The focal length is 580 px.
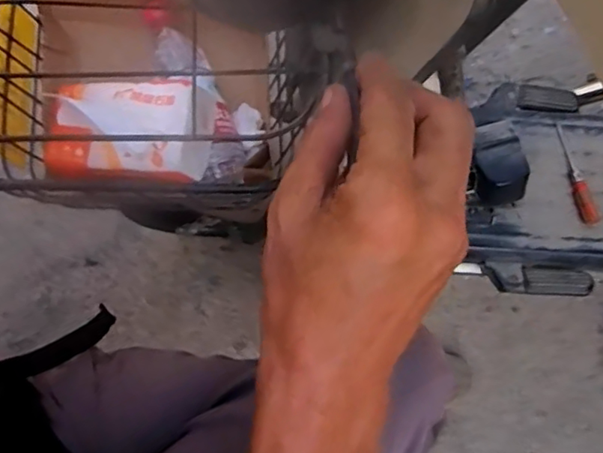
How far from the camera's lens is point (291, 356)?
240mm

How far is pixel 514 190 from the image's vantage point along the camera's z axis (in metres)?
0.792

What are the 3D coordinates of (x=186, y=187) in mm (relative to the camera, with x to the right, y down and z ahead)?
(-110, -38, 567)

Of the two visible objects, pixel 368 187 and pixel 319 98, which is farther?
pixel 319 98

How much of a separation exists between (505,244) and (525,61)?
62.0 cm

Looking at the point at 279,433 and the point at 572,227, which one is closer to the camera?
the point at 279,433

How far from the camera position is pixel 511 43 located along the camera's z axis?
1.255 m

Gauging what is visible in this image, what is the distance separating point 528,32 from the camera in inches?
49.25

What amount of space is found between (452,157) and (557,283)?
649mm

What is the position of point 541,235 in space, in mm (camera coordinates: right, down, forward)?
(338, 12, 804)

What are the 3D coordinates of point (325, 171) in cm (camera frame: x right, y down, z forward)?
(1.1, -2.4, 25.2)

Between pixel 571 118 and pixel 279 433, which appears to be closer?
pixel 279 433

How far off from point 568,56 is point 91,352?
1.139m

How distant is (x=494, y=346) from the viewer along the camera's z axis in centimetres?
109.4

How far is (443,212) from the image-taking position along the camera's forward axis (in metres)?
0.224

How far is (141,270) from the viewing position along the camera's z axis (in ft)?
3.654

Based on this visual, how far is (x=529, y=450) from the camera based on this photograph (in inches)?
40.48

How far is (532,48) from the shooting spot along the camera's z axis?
4.098ft

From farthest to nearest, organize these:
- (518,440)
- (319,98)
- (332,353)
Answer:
(518,440)
(319,98)
(332,353)

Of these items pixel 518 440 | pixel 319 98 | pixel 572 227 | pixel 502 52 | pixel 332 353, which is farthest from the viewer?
pixel 502 52

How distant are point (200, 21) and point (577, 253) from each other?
23.03 inches

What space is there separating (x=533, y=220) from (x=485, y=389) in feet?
1.301

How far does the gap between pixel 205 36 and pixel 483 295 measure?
2.380 feet
